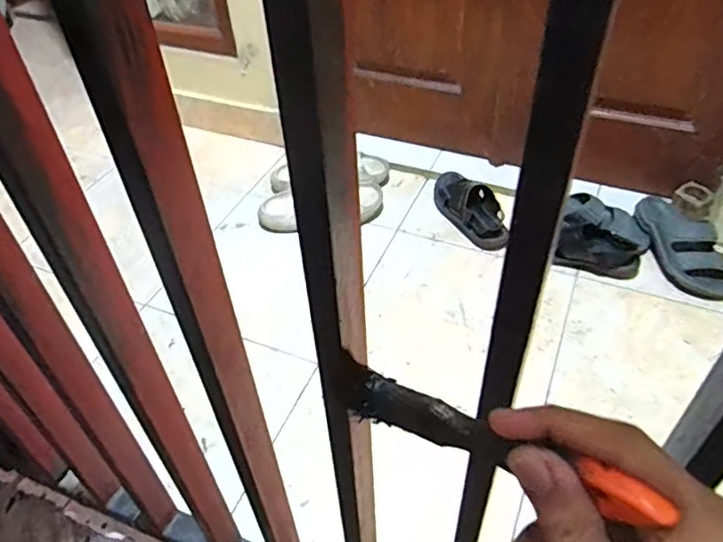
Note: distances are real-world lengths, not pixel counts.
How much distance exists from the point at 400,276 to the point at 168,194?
95.6cm

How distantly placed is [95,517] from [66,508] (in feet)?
0.178

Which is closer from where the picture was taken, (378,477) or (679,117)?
(378,477)

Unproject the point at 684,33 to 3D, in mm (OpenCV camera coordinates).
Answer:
(669, -493, 1193)

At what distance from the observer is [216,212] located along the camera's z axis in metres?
1.409

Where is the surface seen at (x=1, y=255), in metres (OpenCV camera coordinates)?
(-0.279, -0.012, 0.451)

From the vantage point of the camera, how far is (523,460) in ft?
0.655

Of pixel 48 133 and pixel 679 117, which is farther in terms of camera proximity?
pixel 679 117

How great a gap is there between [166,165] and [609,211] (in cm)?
123.8

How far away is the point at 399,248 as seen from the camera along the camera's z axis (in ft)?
4.311

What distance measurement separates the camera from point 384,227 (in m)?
1.360

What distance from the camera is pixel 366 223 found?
1366 mm

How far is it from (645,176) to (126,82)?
1.373m

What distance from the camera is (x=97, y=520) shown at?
2.943 ft

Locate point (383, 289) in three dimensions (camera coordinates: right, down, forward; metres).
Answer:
(0.046, 0.039, 1.210)

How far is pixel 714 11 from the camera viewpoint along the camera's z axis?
1.151 metres

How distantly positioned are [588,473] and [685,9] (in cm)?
127.5

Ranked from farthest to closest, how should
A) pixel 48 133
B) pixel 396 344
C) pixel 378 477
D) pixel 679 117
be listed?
pixel 679 117, pixel 396 344, pixel 378 477, pixel 48 133

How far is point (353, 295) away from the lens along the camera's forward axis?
30.8 centimetres

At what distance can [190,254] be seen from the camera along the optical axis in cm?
33.4

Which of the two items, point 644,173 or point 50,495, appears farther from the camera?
point 644,173

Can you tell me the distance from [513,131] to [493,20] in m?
0.260

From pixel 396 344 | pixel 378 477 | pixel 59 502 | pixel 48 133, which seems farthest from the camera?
pixel 396 344
